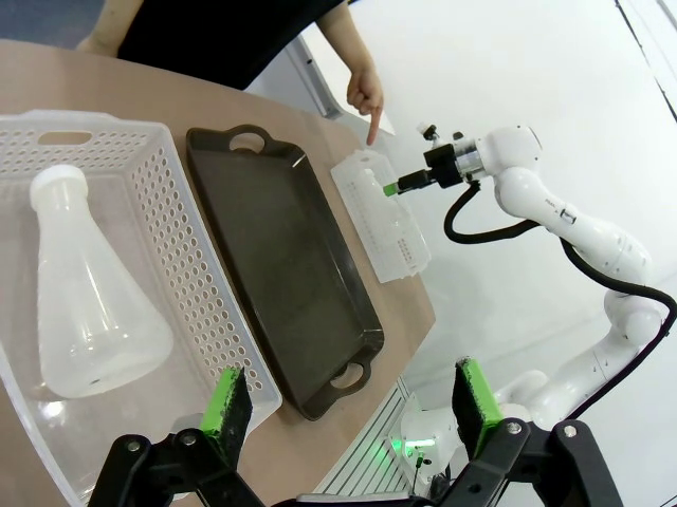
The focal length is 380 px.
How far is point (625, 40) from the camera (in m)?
1.071
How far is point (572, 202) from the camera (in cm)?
137.4
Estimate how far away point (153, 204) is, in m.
0.344
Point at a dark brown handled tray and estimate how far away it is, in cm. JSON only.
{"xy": [286, 275], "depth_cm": 52.9}
